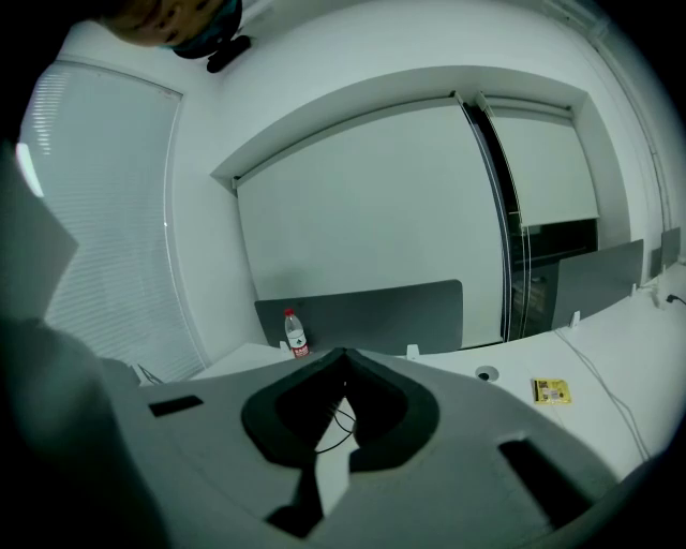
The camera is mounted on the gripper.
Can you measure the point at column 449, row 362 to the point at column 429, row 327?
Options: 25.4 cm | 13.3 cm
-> 13.3 cm
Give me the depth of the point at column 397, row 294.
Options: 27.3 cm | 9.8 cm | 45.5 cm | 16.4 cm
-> 45.5 cm
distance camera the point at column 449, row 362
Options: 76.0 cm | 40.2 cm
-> 40.2 cm
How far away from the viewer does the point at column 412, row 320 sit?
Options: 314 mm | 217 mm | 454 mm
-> 454 mm
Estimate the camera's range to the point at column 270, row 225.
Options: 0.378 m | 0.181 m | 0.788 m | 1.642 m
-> 0.788 m
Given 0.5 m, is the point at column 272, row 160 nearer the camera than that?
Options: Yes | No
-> No
